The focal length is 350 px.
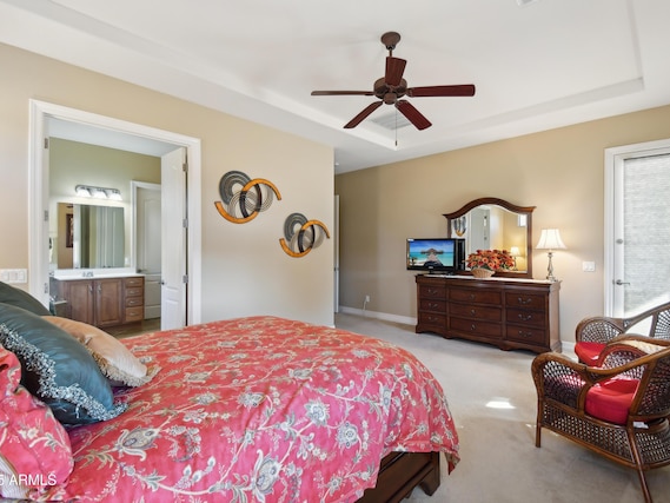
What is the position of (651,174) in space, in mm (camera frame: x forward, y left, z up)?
(3673, -3499, 845)

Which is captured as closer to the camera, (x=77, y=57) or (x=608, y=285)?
(x=77, y=57)

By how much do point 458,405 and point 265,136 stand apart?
11.9ft

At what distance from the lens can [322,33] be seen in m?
2.71

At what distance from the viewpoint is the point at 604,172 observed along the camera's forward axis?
3.93 m

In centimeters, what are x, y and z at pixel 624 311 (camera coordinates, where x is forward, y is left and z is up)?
(384, -333, -69)

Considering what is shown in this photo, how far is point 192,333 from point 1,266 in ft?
5.61

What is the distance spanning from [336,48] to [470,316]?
355 centimetres

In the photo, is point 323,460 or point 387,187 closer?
point 323,460

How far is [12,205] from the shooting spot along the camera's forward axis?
2702mm

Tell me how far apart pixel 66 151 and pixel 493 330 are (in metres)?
6.43

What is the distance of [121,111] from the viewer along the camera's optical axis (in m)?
3.21

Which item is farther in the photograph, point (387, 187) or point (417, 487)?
point (387, 187)

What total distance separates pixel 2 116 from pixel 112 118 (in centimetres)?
70

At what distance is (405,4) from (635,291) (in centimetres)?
389

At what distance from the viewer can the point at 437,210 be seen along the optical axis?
217 inches

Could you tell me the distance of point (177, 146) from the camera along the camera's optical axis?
3.79m

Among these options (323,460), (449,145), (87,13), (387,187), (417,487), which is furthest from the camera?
(387,187)

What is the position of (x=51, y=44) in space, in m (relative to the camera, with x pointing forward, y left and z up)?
(2.68, 2.12, 1.55)

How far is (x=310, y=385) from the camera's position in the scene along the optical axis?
135 centimetres

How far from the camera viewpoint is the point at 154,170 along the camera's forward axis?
19.9 feet

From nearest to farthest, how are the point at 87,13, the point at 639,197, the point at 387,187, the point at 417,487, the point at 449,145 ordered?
the point at 417,487 → the point at 87,13 → the point at 639,197 → the point at 449,145 → the point at 387,187

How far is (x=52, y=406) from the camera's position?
98 cm
